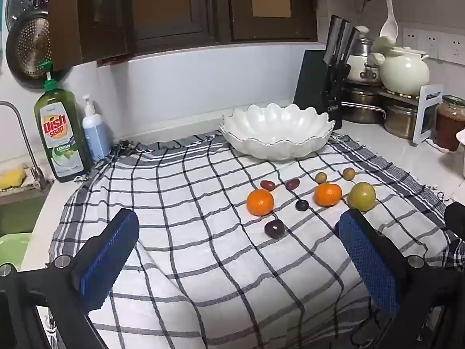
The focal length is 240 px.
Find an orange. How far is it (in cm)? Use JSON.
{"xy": [260, 201], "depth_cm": 37.1}
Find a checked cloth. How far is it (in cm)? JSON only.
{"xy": [209, 301], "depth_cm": 23.6}
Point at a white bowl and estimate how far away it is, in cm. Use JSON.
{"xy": [273, 131], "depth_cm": 68.5}
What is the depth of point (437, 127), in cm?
52.3
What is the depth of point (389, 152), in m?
0.536
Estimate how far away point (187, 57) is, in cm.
63.7
